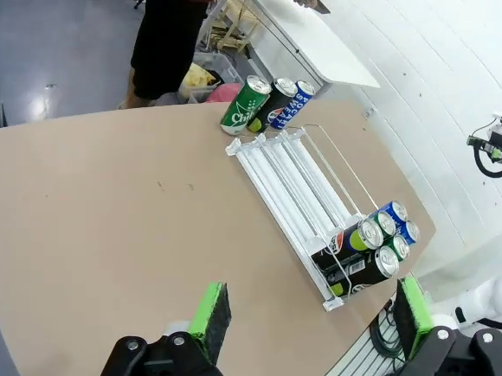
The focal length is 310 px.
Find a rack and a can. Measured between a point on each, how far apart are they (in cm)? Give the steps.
Rack: pixel (309, 201), depth: about 67.2 cm
Can: pixel (251, 98), depth: about 57.2 cm
Gap in the image plane: about 23.2 cm
Depth gap = 67.2 - 57.2 = 10.0 cm
Straight-line distance = sqrt(gap in the image plane^2 + depth gap^2) = sqrt(23.2^2 + 10.0^2) = 25.3 cm
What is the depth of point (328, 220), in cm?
67.6
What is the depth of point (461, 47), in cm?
148.8
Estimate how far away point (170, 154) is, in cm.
53.9
